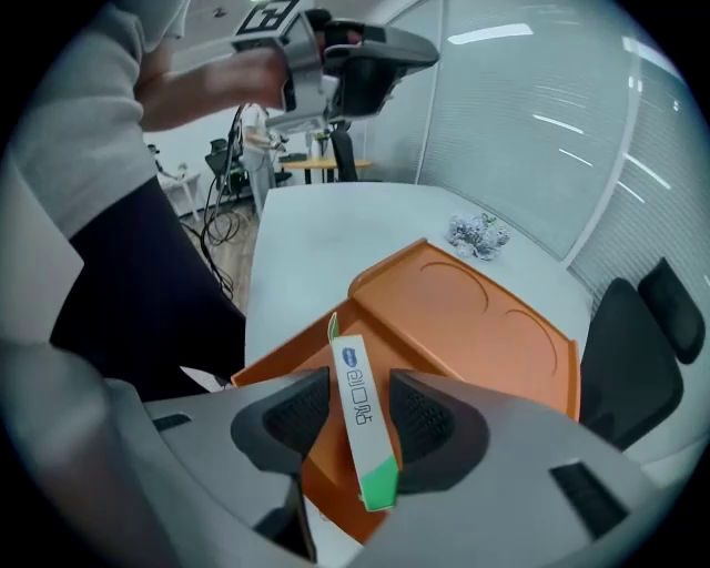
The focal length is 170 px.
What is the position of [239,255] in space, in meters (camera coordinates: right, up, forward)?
(-1.107, 0.261, 1.403)

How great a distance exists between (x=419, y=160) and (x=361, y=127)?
5.033ft

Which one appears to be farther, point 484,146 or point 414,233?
point 484,146

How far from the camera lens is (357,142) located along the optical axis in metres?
2.160

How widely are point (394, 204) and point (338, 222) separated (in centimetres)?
24.0

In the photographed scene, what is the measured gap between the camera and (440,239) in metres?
0.376

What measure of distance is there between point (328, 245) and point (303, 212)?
18.8 centimetres

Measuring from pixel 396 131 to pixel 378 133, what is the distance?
0.411 m

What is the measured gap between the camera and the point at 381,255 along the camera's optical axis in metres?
0.301

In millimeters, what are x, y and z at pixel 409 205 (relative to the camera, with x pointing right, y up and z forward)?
(188, 266, 530)

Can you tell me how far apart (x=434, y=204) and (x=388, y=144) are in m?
1.517

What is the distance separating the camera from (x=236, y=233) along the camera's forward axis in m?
1.678

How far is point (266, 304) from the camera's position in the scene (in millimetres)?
208

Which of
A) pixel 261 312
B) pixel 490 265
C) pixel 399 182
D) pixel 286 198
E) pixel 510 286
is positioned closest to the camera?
pixel 261 312

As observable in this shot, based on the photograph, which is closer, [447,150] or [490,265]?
[490,265]

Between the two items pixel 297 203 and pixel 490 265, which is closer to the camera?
pixel 490 265

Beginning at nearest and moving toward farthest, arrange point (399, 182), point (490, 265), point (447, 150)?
point (490, 265)
point (447, 150)
point (399, 182)

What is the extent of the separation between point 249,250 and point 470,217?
1.751 m

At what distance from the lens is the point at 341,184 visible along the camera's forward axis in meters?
0.661

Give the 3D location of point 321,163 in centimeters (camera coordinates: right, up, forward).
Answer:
(-30.7, 108.0, 131.2)

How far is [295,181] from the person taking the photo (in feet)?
7.634

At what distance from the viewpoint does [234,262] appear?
1337 millimetres

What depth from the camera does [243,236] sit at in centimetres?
164.0
